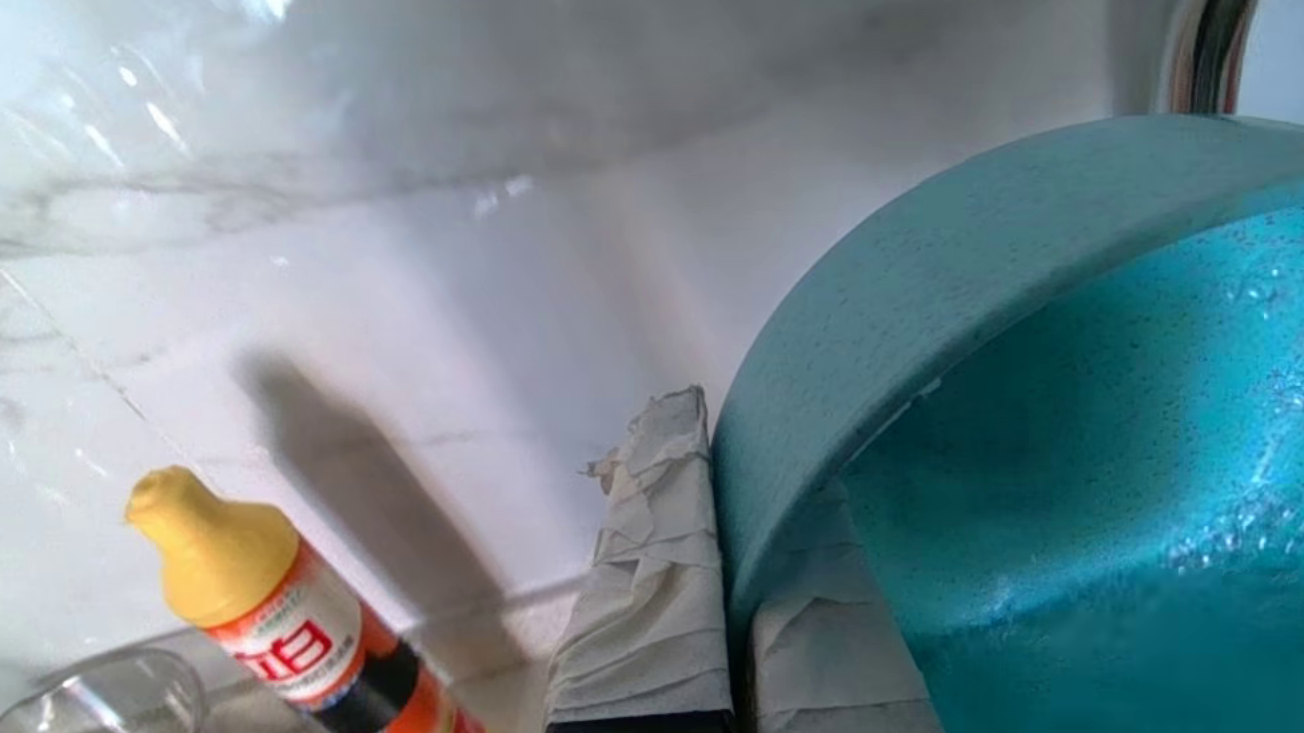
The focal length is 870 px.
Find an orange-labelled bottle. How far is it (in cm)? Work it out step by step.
Location: (252, 586)
Endpoints: (273, 688), (351, 593)
Apparent size = sqrt((351 - 273)**2 + (688 - 593)**2) = 123 px
Physical size ~ 4.8 cm
Distance = focal length * physical size / apparent size = 870 * 4.8 / 123 = 34.0 cm
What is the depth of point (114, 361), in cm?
36.8
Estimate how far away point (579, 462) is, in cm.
42.8
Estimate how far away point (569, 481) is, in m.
0.436
